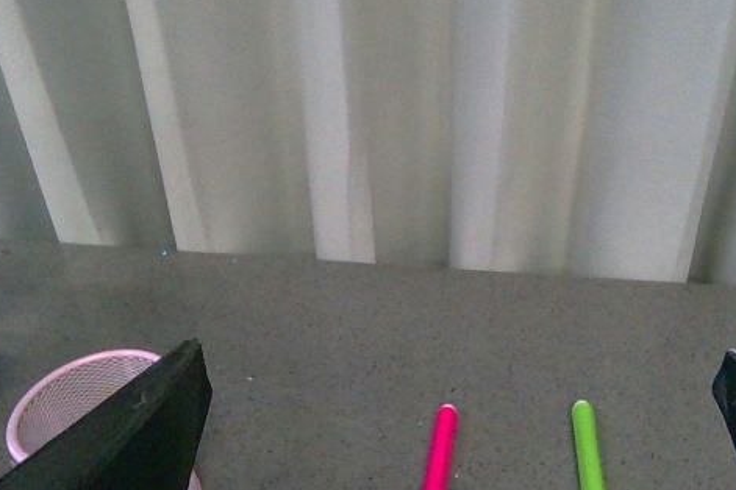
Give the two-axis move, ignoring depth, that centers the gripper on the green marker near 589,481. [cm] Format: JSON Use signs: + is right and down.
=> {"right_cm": 11.5, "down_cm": 28.1}
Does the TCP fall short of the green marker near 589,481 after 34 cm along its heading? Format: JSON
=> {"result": false}
